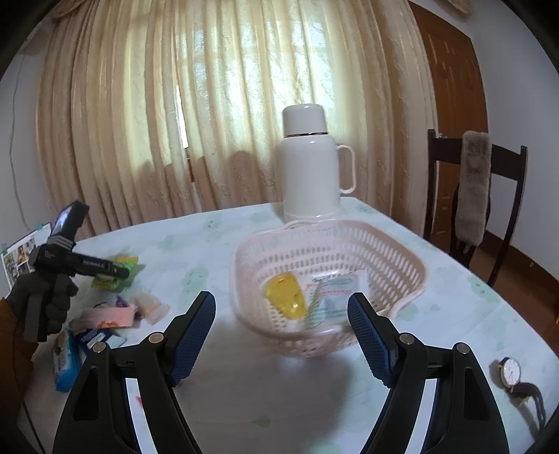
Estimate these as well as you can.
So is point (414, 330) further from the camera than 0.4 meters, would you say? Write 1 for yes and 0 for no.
0
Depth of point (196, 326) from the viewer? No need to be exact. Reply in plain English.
Around 0.08 meters.
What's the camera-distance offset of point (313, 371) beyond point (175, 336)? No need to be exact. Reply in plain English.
My estimate is 0.09 meters.
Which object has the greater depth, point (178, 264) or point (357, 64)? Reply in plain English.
Farther: point (357, 64)
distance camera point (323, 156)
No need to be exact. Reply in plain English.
I'd say 0.37 meters.
